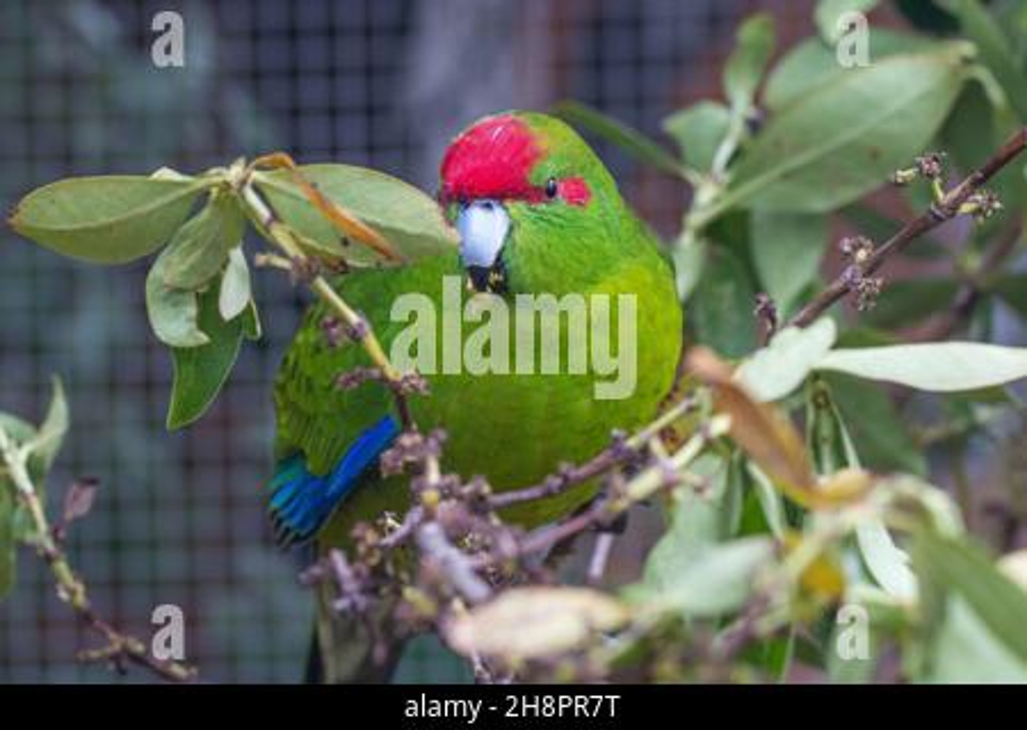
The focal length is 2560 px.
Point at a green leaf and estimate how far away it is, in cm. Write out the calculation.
Location: (847, 133)
Endpoints: (717, 211), (961, 65)
Size in pixels = sqrt((961 - 717)^2 + (211 - 65)^2) = 284 px
Actual size: about 5.2 cm
Depth = focal length * actual size / size in pixels = 2560 * 5.2 / 284 = 46.9 cm
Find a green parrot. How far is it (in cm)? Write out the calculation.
Location: (494, 382)
Endpoints: (279, 537), (626, 208)
Size in pixels = sqrt((626 - 279)^2 + (537 - 208)^2) = 478 px
Actual size: about 9.6 cm
Depth = focal length * actual size / size in pixels = 2560 * 9.6 / 478 = 51.4 cm
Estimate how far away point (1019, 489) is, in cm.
56.9
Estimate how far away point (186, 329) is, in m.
0.392
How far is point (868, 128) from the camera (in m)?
0.456
